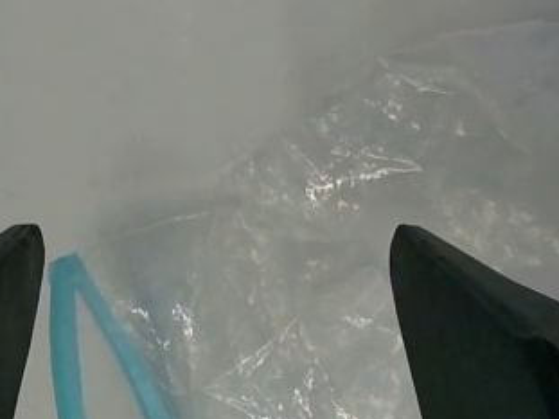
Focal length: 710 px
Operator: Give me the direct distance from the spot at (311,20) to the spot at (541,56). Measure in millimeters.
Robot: 96 millimeters
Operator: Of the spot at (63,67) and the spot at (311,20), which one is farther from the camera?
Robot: the spot at (63,67)
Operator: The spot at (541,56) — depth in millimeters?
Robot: 263 millimeters
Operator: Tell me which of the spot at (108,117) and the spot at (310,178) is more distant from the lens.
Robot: the spot at (108,117)
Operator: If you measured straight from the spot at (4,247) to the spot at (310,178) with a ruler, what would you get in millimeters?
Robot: 195 millimeters
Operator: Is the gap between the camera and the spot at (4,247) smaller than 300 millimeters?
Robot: yes
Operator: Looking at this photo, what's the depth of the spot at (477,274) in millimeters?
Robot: 116 millimeters
